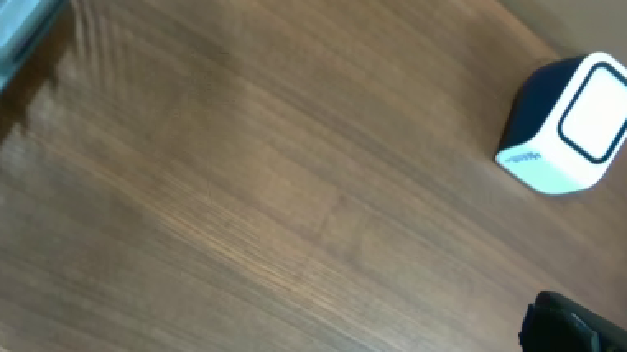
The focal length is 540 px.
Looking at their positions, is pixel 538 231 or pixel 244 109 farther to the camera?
pixel 538 231

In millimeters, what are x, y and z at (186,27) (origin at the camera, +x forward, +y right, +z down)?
(417, -103, -120)

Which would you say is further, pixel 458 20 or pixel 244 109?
pixel 458 20

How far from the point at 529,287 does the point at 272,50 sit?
13.77 inches

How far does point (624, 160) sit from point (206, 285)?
510mm

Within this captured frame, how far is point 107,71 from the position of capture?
1.266 feet

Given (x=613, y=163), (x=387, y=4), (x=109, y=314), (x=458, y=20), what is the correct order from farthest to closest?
(x=613, y=163), (x=458, y=20), (x=387, y=4), (x=109, y=314)

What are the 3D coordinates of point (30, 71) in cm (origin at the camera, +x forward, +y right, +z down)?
(36.1, -20.3, -7.5)

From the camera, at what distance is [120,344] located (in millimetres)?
380

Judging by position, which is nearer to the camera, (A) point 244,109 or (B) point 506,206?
(A) point 244,109

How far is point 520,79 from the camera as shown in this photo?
1.915ft

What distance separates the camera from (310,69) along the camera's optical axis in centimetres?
46.7

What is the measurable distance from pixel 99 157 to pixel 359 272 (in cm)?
23.8

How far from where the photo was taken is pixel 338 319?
462 mm

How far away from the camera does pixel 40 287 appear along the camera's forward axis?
357 mm

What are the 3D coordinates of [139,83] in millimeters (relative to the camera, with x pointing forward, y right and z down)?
(397, -134, -71)

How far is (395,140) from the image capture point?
0.503 meters

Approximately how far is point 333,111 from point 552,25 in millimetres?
285

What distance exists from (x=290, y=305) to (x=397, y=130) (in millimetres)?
186

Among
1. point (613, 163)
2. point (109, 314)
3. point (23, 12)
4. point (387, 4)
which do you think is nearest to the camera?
point (23, 12)

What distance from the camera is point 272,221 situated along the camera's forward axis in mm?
441

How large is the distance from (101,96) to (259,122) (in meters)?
0.128

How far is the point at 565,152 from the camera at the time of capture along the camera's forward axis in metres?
0.515
